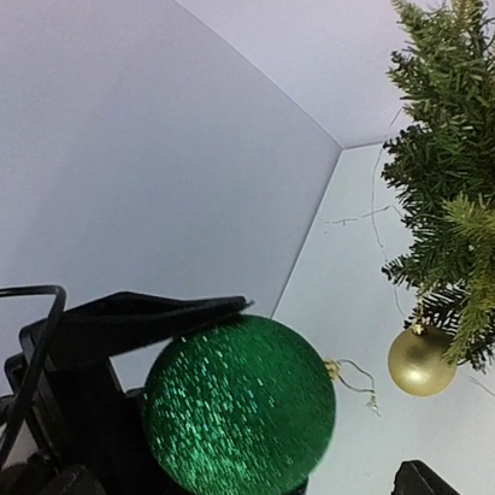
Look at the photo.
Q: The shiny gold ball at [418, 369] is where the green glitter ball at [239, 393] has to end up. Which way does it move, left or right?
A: right
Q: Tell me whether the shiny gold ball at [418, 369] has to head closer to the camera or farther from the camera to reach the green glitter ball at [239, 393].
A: closer
